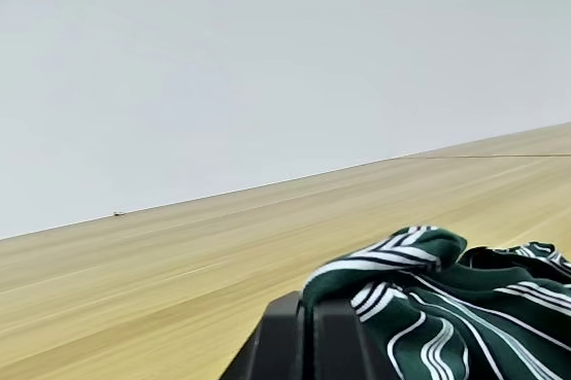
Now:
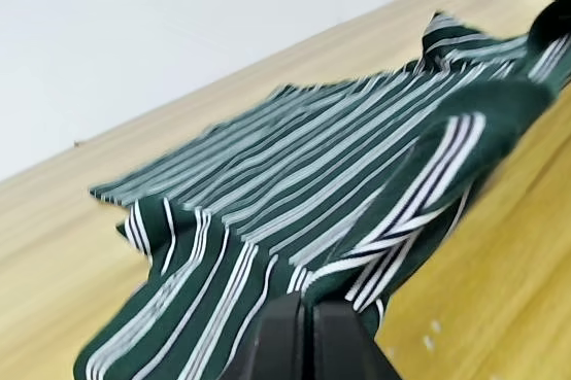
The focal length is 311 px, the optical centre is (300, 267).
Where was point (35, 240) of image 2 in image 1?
[10, 360]
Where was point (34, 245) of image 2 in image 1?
[5, 370]
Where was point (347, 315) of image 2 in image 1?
on the gripper
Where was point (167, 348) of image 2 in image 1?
out of view
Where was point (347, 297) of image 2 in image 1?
on the gripper
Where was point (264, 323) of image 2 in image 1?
on the gripper
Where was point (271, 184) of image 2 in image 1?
out of view
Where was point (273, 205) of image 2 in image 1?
out of view
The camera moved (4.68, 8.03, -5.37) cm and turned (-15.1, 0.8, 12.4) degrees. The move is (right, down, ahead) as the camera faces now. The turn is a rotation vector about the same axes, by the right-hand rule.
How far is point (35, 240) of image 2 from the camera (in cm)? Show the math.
Same point in image 1: (10, 360)
Lens distortion: small
Corrected for the turn = (10, 360) rotated by (15.1, -0.8, -12.4) degrees = (38, 333)
Parallax in y = 333 - 240 = 93 px
Pixels from centre = 333 - 267 = 66 px
Depth = (focal length * move down - pixels from centre * move ahead) / parallax = (311 * 8.03 - 66 * (-5.37)) / 93 = (2497.33 - (-354.42)) / 93 = 2851.75 / 93 = 30.7 cm
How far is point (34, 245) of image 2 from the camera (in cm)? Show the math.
Same point in image 1: (5, 370)
Lens distortion: small
Corrected for the turn = (5, 370) rotated by (15.1, -0.8, -12.4) degrees = (38, 342)
Parallax in y = 342 - 245 = 97 px
Pixels from centre = 342 - 267 = 75 px
Depth = (focal length * move down - pixels from centre * move ahead) / parallax = (311 * 8.03 - 75 * (-5.37)) / 97 = (2497.33 - (-402.75)) / 97 = 2900.08 / 97 = 29.9 cm
